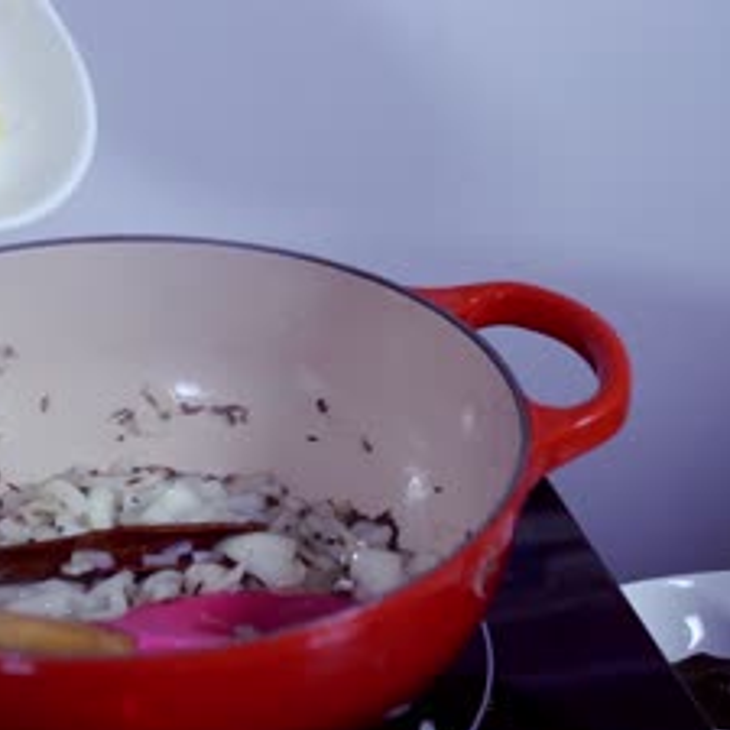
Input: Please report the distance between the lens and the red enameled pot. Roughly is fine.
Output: 86 cm
